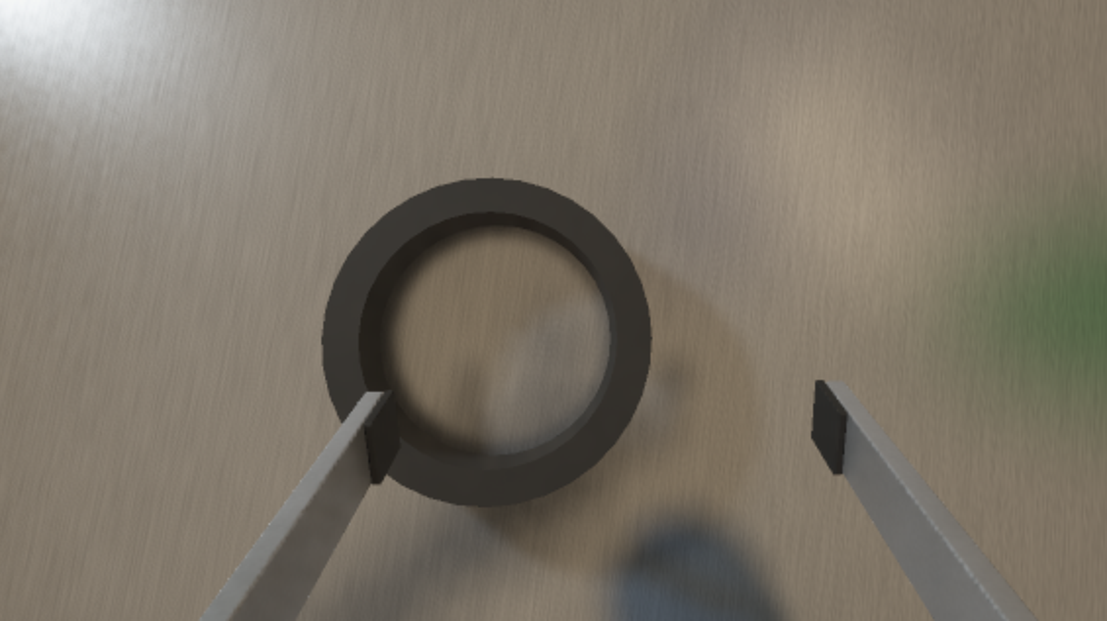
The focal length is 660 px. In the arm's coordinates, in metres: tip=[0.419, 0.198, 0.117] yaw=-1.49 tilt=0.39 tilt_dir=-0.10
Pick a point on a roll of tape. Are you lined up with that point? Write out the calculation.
Roll of tape: pixel (377, 285)
Where the gripper would land: (586, 387)
Offset right in the picture ≈ -0.064 m
Offset up in the picture ≈ 0.033 m
Picture right, in the arm's axes = (cos(yaw), sin(yaw)) = (cos(-1.49), sin(-1.49)) = (0.081, -0.997)
Picture up, in the arm's axes = (-sin(yaw), cos(yaw)) = (0.997, 0.081)
Move = offset right · picture right + offset up · picture up = -0.064 · (0.081, -0.997) + 0.033 · (0.997, 0.081) = (0.028, 0.066) m
Target = tip + move = (0.419, 0.198) + (0.028, 0.066) = (0.447, 0.264) m
Length of the move = √(0.028² + 0.066²) = 0.072 m
Lined up (within 0.02 m)? 0.072 ≥ 0.02, so no
